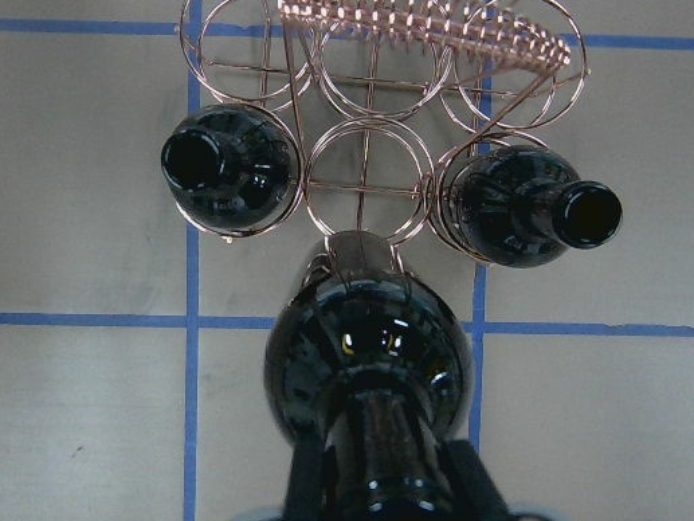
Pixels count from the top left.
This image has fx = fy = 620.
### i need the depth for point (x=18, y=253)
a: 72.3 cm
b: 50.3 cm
b: 50.3 cm

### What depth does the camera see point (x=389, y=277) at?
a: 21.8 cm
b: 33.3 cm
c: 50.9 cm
a: 21.8 cm

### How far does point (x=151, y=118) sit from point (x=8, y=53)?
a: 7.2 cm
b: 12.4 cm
b: 12.4 cm

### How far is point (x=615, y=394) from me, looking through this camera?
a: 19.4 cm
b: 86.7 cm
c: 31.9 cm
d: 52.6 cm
d: 52.6 cm

